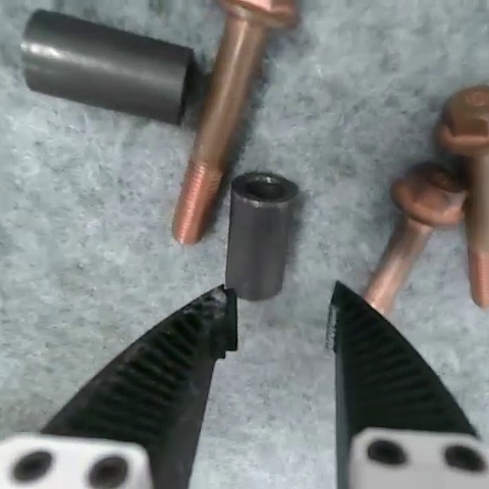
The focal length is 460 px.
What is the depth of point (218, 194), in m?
0.136
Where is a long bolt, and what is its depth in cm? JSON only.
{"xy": [225, 113], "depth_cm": 11.0}
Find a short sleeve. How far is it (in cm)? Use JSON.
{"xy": [262, 237], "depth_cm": 13.0}
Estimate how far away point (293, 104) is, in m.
0.122
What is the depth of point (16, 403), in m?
0.191
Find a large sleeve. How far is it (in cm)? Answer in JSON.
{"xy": [106, 66], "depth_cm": 10.1}
